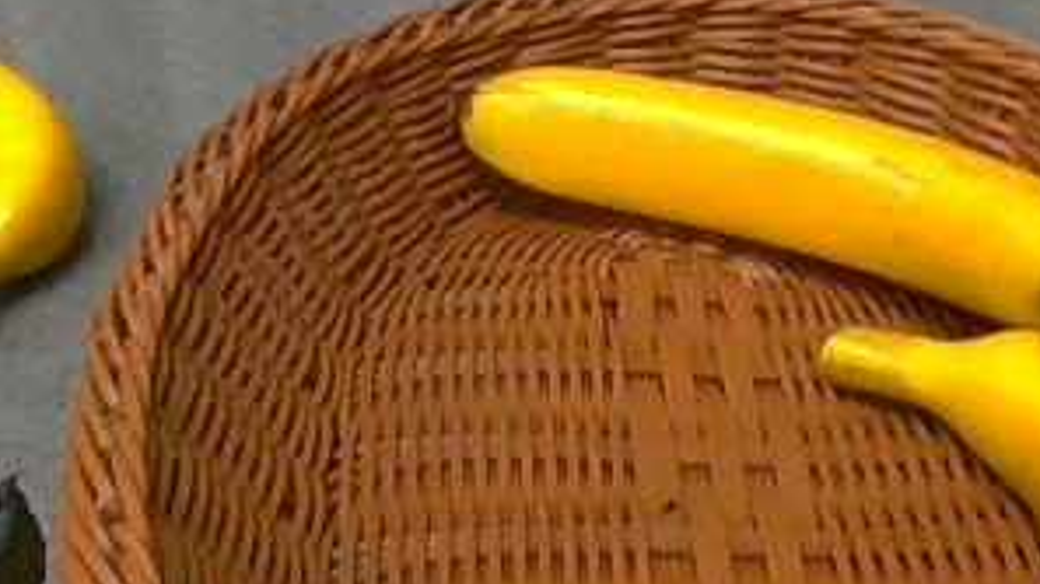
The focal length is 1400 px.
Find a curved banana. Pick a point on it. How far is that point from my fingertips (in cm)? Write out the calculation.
Where the fingertips would meet: pixel (555, 508), depth ≈ 10.0 cm
Curved banana: pixel (901, 204), depth ≈ 35.6 cm
Ahead = object depth − fingertip depth = 35.6 − 10.0 = 25.6 cm
Right of the fingertips ≈ 10.8 cm
Down from the fingertips ≈ -2.0 cm
Total distance = √(ahead² + right² + down²) = √(25.6² + 10.8² + (-2.0)²) = 27.9 cm
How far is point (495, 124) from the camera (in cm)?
39.8
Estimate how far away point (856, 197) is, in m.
0.362
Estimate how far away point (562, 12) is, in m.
0.423
